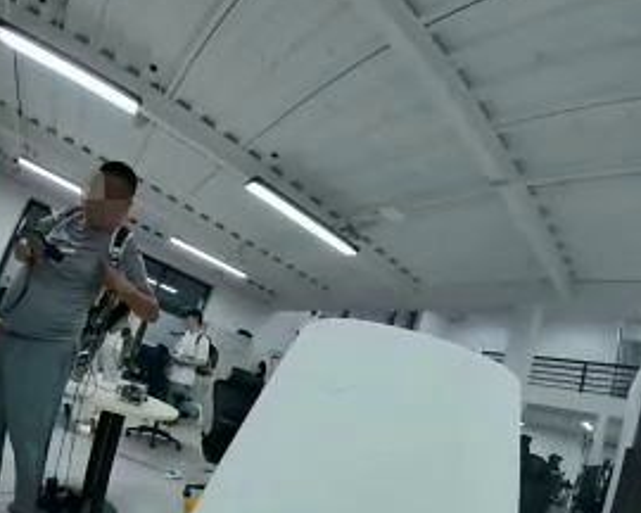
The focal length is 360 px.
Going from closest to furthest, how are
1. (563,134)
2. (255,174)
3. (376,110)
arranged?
(563,134)
(376,110)
(255,174)

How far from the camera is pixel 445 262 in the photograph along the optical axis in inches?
146.99

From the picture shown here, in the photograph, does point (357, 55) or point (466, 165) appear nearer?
point (357, 55)

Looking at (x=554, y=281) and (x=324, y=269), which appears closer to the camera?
(x=554, y=281)

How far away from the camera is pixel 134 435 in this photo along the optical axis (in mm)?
3644

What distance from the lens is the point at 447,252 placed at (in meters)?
3.58

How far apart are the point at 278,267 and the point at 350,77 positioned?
3509 millimetres

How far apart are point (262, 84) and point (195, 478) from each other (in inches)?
129.72

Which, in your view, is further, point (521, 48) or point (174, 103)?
point (174, 103)

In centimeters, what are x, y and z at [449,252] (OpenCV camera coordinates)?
(130.7, -7.5, 355.3)

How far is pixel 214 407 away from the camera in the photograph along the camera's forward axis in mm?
2811

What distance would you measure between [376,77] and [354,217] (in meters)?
1.69

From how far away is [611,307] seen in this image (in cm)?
254.2

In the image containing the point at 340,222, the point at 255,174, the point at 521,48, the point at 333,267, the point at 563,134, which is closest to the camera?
the point at 521,48

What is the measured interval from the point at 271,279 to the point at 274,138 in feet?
9.20

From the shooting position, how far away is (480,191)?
2.36 m

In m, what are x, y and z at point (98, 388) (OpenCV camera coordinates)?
(-1.284, 0.662, 1.840)

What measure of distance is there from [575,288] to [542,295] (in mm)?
335

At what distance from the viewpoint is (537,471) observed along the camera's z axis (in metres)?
1.79

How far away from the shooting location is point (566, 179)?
6.427 feet

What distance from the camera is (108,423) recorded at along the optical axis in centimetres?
180.3

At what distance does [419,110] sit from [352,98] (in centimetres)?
43.9

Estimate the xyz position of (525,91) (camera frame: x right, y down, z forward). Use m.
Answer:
(1.045, -0.957, 1.750)
